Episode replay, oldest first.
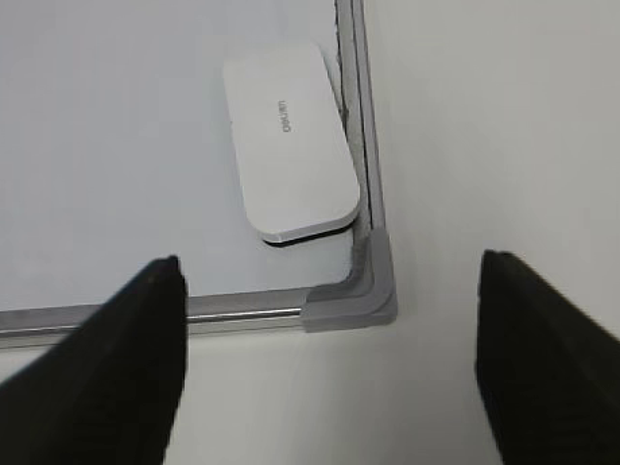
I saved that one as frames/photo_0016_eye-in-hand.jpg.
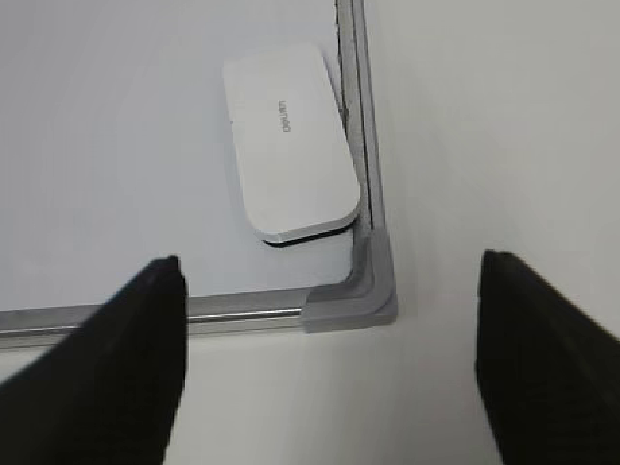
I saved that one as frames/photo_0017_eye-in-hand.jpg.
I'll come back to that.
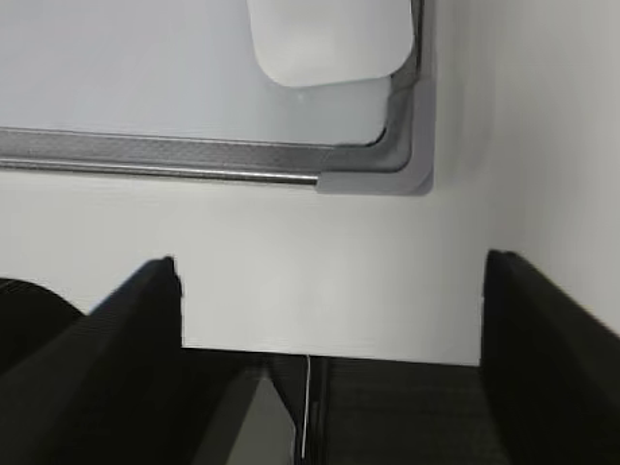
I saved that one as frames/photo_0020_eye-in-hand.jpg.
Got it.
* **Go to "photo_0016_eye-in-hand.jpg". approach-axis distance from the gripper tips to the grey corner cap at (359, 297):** 17 centimetres
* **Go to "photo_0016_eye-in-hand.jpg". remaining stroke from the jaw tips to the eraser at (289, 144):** 25 centimetres
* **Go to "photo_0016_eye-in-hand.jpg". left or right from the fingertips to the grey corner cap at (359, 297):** right
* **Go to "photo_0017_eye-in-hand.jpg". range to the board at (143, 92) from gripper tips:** 34 centimetres
